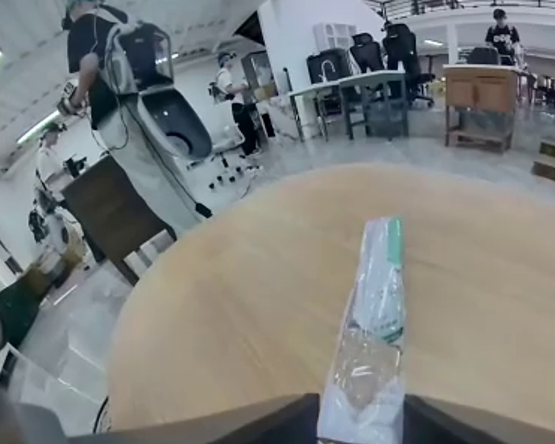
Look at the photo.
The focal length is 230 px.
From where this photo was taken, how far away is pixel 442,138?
about 2.076 meters
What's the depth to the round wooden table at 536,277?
about 0.094 meters
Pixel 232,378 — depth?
about 0.140 meters
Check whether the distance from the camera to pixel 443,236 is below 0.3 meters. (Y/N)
Y
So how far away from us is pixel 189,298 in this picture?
about 0.249 meters
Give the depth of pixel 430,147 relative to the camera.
about 1.912 meters
